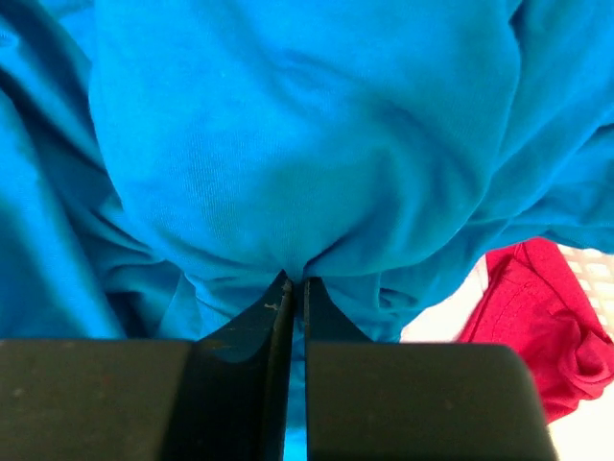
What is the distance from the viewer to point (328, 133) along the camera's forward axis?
0.112 meters

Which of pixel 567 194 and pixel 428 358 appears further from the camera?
pixel 567 194

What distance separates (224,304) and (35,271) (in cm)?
7.2

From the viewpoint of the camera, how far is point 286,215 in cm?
12.1

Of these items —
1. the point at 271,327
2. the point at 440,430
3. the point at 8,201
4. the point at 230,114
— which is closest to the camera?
the point at 440,430

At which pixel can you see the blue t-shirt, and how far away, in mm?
(288, 144), 112 mm

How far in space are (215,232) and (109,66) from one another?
59mm

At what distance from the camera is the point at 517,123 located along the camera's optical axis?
4.70 inches

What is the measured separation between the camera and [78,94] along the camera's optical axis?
0.133 metres

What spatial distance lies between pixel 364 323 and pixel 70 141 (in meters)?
0.129

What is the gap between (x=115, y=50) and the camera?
0.358 feet

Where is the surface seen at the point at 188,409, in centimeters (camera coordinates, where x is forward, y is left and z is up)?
(3.6, 1.2, -1.7)

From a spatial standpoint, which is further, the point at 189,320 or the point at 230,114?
the point at 189,320

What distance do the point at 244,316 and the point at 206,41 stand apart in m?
0.077

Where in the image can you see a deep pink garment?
[532,307]

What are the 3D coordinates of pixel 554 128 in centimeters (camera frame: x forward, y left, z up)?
(12.6, -8.1, 3.4)

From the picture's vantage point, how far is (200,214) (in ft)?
0.395

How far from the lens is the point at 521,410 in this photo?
0.030 meters

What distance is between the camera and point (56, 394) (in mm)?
31
